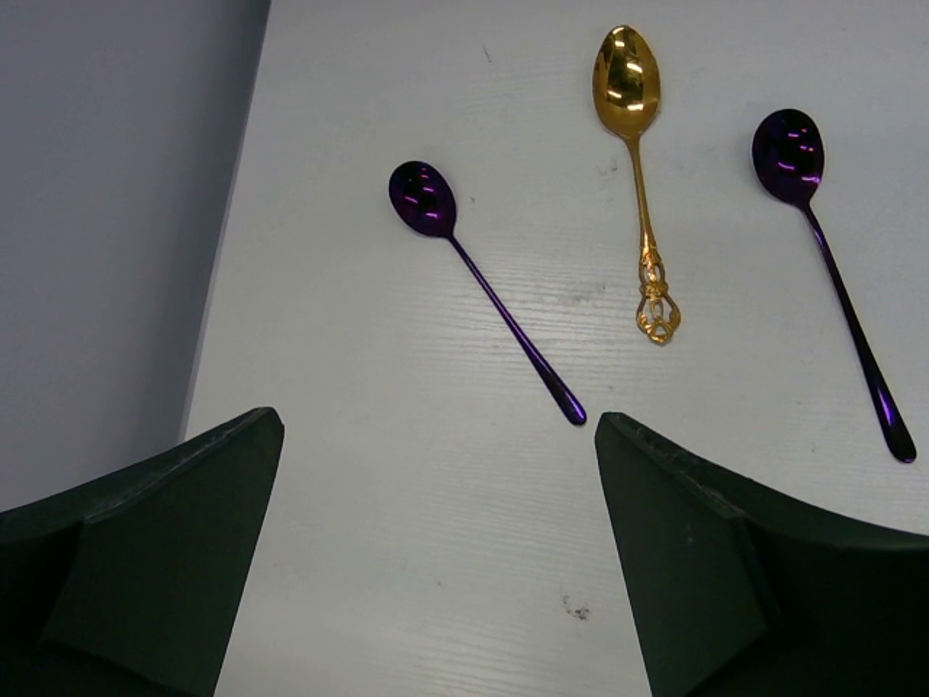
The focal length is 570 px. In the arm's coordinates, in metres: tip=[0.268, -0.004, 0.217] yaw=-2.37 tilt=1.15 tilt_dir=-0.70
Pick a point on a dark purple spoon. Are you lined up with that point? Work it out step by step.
Dark purple spoon: pixel (788, 153)
Spot straight below the gripper: (524, 469)
Offset right in the picture: about 0.161 m
Offset up in the picture: about 0.175 m
Picture right, in the arm's axes = (cos(yaw), sin(yaw)) = (cos(-2.37), sin(-2.37)) = (-0.717, -0.697)
Picture up, in the arm's axes = (-sin(yaw), cos(yaw)) = (0.697, -0.717)
Move = offset right * picture right + offset up * picture up = 0.161 * (-0.717, -0.697) + 0.175 * (0.697, -0.717) = (0.007, -0.238) m
Target = tip + move = (0.268, -0.004) + (0.007, -0.238) = (0.275, -0.242) m
Length of the move = sqrt(0.007^2 + (-0.238)^2) = 0.238 m
Lined up (within 0.02 m)? 0.238 >= 0.02, so no
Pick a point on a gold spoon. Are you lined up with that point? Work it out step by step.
Gold spoon: pixel (627, 86)
Spot straight below the gripper: (524, 469)
Offset right in the picture: about 0.075 m
Offset up in the picture: about 0.234 m
Picture right, in the arm's axes = (cos(yaw), sin(yaw)) = (cos(-2.37), sin(-2.37)) = (-0.717, -0.697)
Picture up, in the arm's axes = (-sin(yaw), cos(yaw)) = (0.697, -0.717)
Move = offset right * picture right + offset up * picture up = 0.075 * (-0.717, -0.697) + 0.234 * (0.697, -0.717) = (0.109, -0.220) m
Target = tip + move = (0.268, -0.004) + (0.109, -0.220) = (0.377, -0.224) m
Length of the move = sqrt(0.109^2 + (-0.220)^2) = 0.246 m
Lined up (within 0.02 m)? 0.246 >= 0.02, so no
